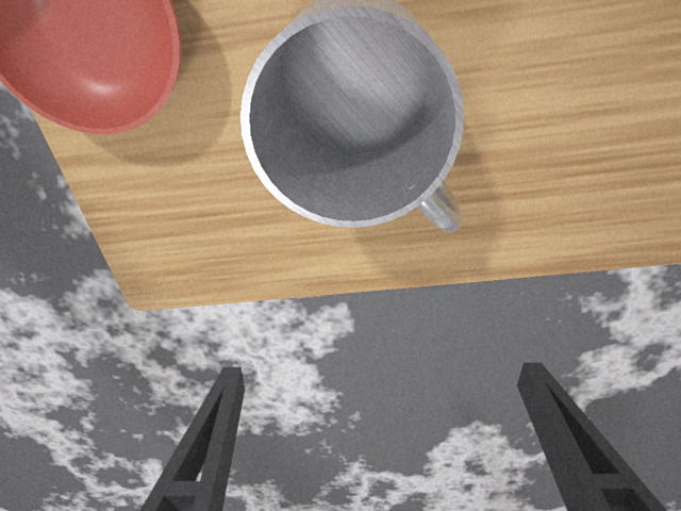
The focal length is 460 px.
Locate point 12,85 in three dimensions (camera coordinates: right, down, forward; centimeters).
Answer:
(-16.0, -8.3, 22.6)

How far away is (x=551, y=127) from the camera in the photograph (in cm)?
25.5

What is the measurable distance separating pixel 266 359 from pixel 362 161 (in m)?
0.186

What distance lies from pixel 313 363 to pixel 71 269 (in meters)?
0.185

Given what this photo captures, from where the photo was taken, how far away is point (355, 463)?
0.432 metres

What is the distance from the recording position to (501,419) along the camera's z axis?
39.0 cm

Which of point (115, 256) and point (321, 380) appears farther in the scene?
point (321, 380)

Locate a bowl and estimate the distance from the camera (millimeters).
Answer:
[90,60], 241 millimeters

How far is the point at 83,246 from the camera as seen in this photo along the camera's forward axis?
1.018 ft

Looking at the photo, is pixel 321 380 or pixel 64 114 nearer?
pixel 64 114

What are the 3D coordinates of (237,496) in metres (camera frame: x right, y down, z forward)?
(-0.104, 0.244, 0.471)

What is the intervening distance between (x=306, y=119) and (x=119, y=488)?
43.0 cm

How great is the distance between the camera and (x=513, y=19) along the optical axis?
0.745 ft

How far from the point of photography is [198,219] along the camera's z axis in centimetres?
29.5

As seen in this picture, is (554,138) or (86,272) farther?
(86,272)

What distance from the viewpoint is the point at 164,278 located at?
32.2 centimetres

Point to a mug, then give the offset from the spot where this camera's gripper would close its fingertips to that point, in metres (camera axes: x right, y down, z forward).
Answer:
[355,116], offset (-0.001, -0.103, 0.146)

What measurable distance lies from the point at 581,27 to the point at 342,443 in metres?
0.357

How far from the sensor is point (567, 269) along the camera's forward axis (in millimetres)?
305
